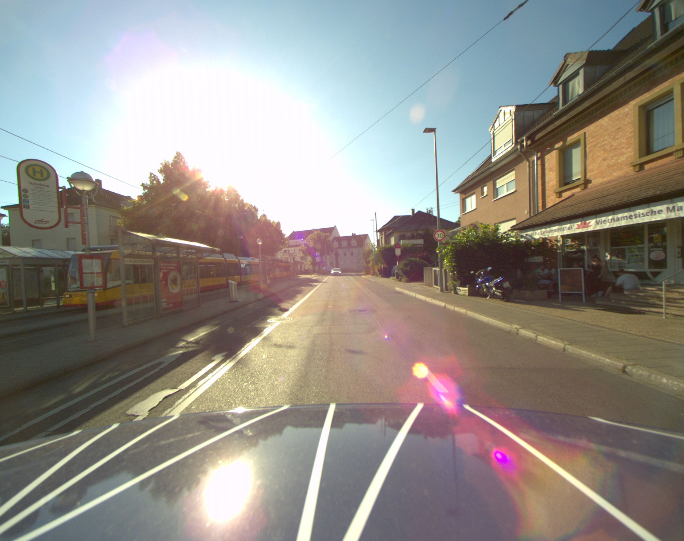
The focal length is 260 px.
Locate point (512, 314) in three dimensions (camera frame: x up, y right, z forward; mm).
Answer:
(-1359, 5219, 8160)

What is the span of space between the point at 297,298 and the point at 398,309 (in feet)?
21.8

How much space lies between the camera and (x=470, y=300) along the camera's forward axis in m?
11.5

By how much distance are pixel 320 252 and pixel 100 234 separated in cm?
4734

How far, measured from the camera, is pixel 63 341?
22.3 feet

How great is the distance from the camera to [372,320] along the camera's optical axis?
834 centimetres

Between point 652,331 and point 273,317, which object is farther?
point 273,317

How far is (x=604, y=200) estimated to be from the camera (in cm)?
920

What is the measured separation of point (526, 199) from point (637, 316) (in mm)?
8833

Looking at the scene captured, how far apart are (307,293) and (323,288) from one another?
9.73 ft

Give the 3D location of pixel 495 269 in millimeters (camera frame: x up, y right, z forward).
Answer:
(38, 7461, 12974)

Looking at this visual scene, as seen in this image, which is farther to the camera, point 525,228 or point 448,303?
point 525,228

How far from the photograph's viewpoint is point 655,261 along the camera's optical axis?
8476mm

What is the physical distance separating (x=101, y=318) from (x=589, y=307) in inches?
687

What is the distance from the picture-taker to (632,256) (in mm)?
9086

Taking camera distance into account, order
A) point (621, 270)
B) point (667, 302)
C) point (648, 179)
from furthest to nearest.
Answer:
1. point (621, 270)
2. point (648, 179)
3. point (667, 302)

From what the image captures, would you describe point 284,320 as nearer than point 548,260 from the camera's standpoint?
Yes

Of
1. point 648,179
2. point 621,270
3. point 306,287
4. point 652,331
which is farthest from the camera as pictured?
point 306,287

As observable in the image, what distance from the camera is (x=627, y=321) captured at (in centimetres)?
683

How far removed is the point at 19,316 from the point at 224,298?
28.7 feet

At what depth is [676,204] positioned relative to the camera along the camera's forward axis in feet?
22.5

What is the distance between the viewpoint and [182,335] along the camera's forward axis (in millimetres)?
7120

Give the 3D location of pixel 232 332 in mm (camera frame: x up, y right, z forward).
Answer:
(-1740, -3082, 7134)
